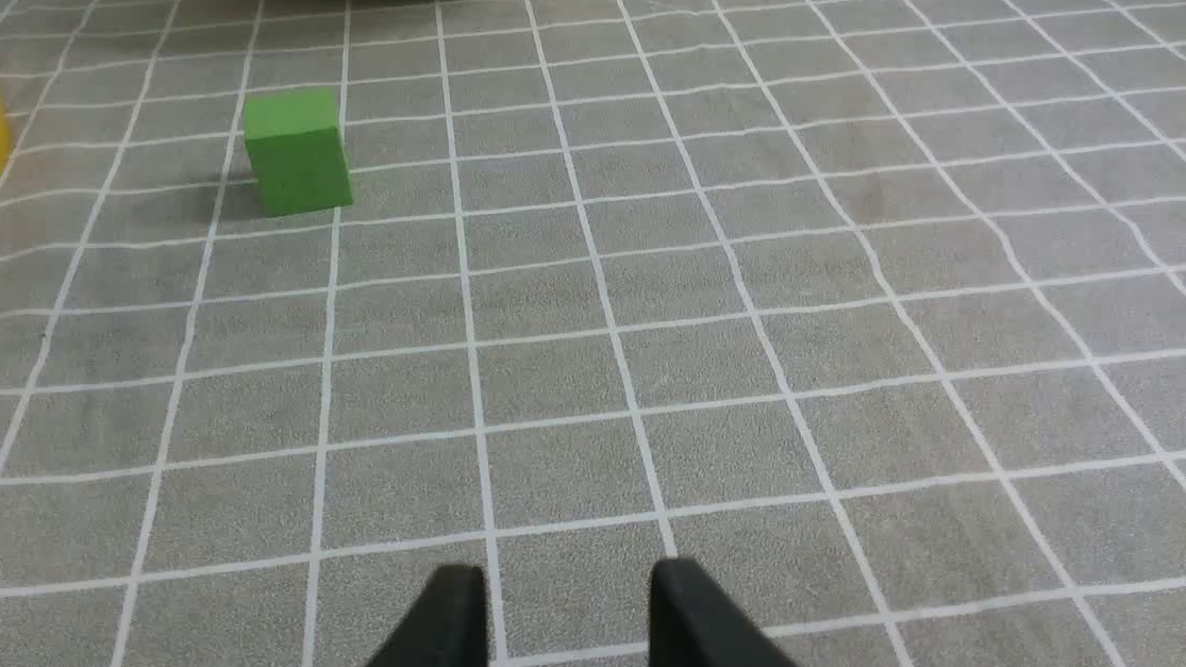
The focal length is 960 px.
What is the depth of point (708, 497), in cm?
26.4
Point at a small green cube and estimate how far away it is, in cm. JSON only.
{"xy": [295, 147], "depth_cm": 34.9}
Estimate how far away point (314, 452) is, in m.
0.28
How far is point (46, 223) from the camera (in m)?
0.38
